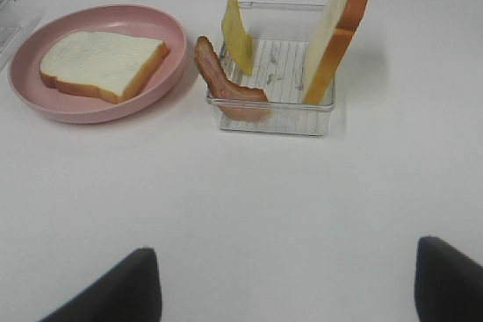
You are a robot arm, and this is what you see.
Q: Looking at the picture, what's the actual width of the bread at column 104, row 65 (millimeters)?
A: 136 millimeters
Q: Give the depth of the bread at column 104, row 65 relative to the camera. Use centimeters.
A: 51.6 centimeters
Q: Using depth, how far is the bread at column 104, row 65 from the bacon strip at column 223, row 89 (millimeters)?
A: 162 millimeters
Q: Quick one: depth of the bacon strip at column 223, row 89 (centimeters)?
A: 45.7 centimeters
